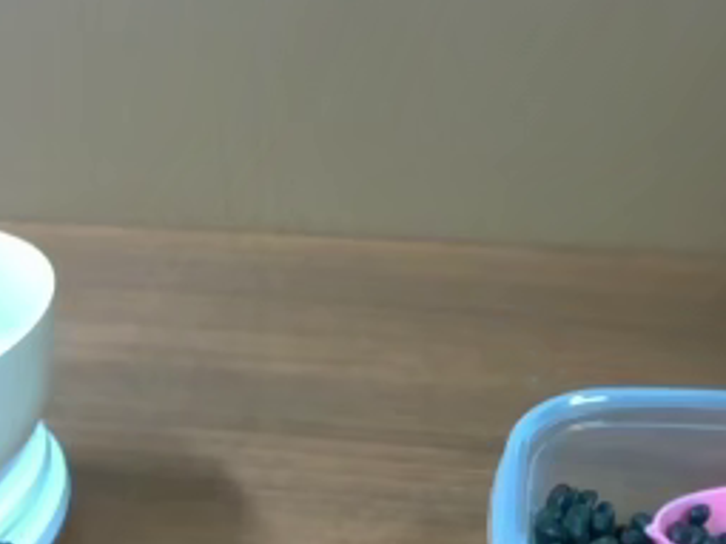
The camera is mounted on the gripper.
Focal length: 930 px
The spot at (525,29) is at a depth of 57.0 cm.
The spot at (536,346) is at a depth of 50.4 cm.
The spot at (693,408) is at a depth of 32.1 cm.
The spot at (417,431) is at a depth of 43.8 cm.
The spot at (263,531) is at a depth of 38.2 cm.
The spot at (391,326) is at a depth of 53.1 cm.
